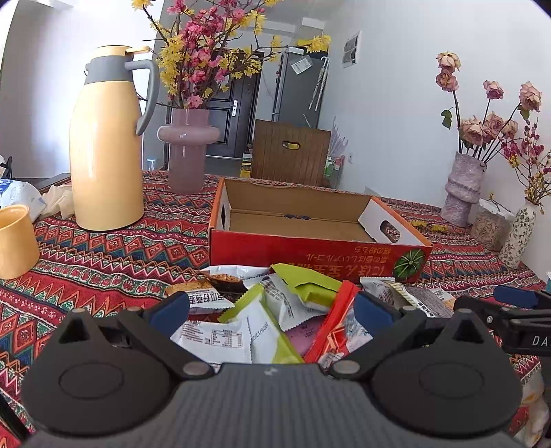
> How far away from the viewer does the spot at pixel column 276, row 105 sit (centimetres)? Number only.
290.5
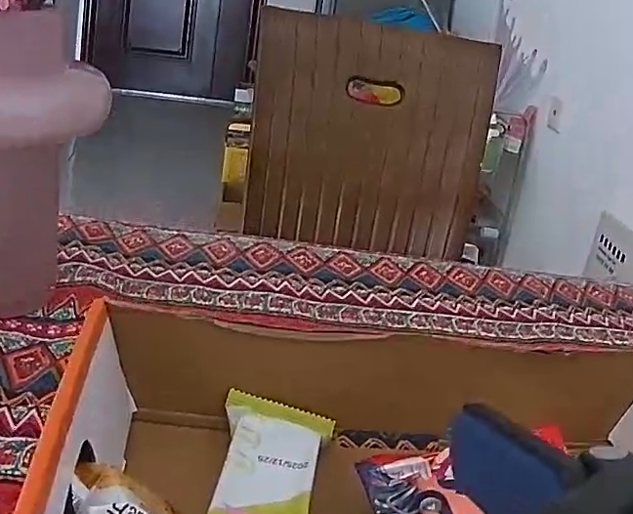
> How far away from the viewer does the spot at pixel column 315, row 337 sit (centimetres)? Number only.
36.9
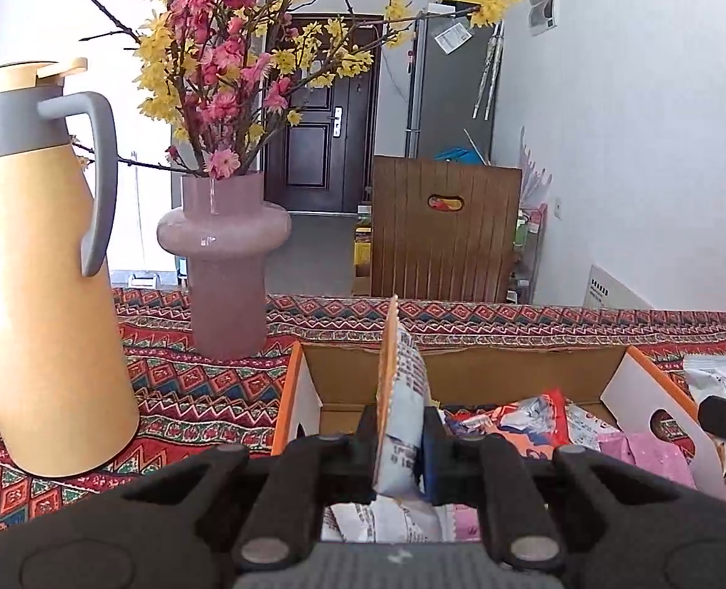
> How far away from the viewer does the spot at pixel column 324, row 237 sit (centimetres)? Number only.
395.2
